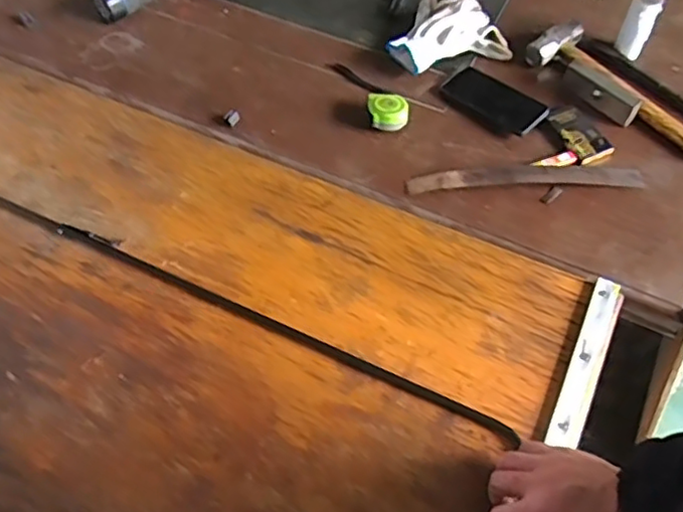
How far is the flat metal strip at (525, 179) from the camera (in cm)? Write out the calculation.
Edge pixels: (406, 182), (640, 174)
Real span ≈ 32.5 cm
Span in the image = √((640 - 406)² + (182 - 174)²) = 234 px
Focal length ≈ 640 px
Distance from the camera = focal length · real span / span in the image = 640 · 32.5 / 234 = 88.9 cm
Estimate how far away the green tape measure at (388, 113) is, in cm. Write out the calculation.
Edge pixels: (367, 112), (410, 112)
Real span ≈ 6.2 cm
Span in the image = 410 - 367 = 43 px
Distance from the camera = focal length · real span / span in the image = 640 · 6.2 / 43 = 92.3 cm
